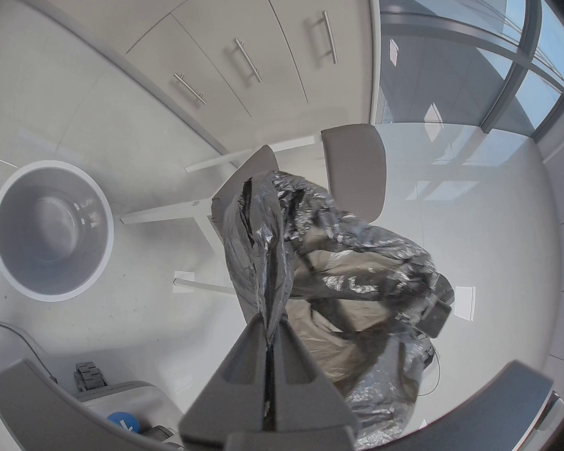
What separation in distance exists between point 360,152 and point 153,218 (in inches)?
24.81

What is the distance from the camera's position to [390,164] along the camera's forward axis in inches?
46.24

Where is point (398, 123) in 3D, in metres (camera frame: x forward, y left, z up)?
(1.206, -0.984, 0.835)

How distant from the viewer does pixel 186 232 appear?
2.373 feet

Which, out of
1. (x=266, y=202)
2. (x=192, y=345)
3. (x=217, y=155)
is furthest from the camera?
(x=217, y=155)

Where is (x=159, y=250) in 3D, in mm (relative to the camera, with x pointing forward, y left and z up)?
(587, 470, -99)

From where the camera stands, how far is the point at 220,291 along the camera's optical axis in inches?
22.16

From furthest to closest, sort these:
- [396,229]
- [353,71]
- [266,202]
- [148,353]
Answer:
1. [396,229]
2. [148,353]
3. [353,71]
4. [266,202]

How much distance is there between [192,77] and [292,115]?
37.7 cm

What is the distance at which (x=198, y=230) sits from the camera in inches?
31.49

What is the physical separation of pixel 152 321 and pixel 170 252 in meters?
0.29

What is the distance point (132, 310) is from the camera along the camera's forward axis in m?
0.45

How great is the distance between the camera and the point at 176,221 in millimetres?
674

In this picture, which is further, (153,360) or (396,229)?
(396,229)

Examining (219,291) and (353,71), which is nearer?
(353,71)

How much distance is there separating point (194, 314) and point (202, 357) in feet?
0.91

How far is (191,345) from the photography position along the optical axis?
27.52 inches

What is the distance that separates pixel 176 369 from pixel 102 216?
777 mm

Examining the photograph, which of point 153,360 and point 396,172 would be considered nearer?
point 153,360

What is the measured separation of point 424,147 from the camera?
1113mm

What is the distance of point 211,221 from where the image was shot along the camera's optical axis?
33.0 cm

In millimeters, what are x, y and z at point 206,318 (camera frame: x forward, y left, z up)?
(819, 390, -496)

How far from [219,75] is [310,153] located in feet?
1.80
